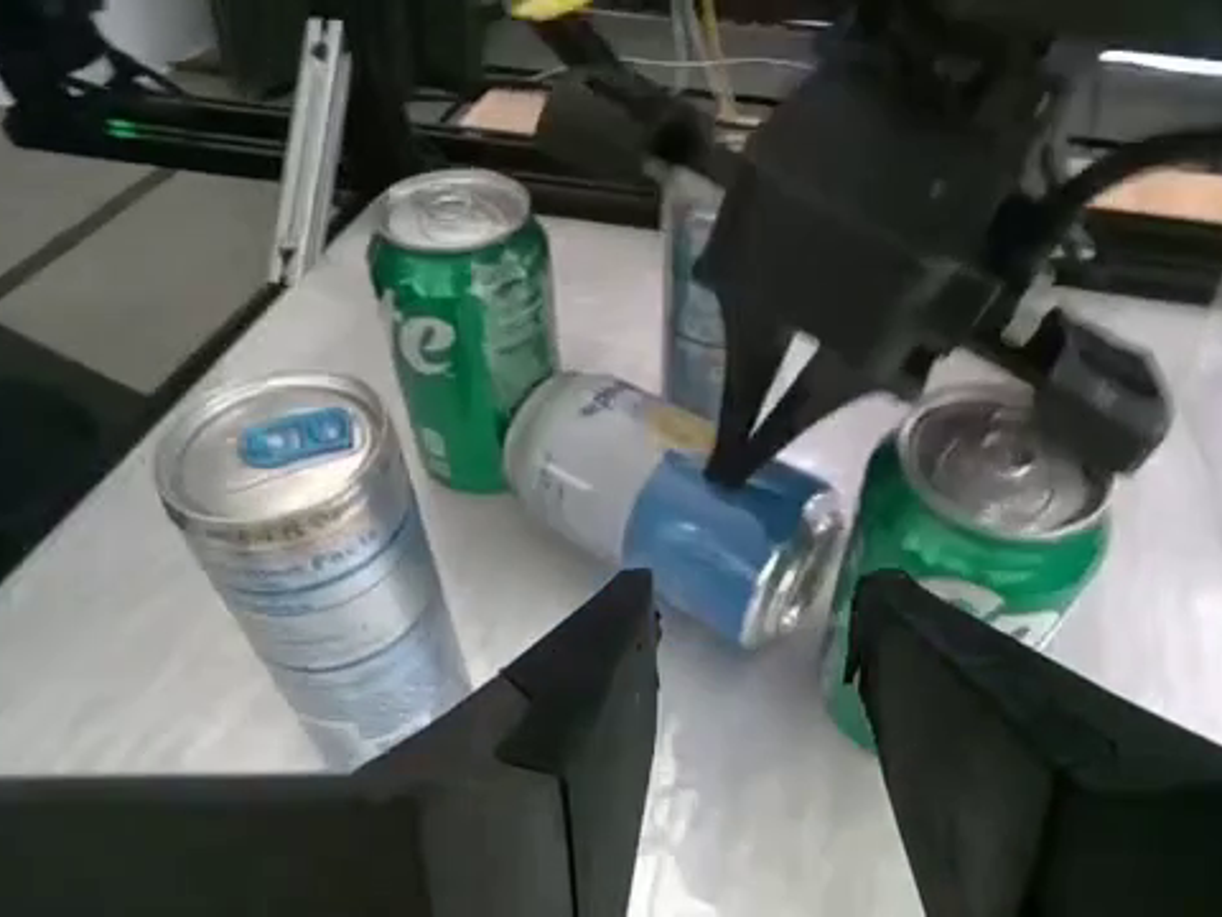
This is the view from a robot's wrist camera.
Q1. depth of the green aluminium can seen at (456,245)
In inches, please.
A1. 11.1 in.

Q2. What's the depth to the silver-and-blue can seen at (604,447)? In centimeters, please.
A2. 28.9 cm.

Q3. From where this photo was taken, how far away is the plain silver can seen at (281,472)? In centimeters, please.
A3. 19.0 cm.

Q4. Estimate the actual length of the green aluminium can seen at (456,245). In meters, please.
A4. 0.127 m.

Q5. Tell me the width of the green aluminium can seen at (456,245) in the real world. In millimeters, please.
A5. 59 mm.

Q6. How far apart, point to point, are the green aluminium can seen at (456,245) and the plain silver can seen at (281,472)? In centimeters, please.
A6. 12.1 cm.

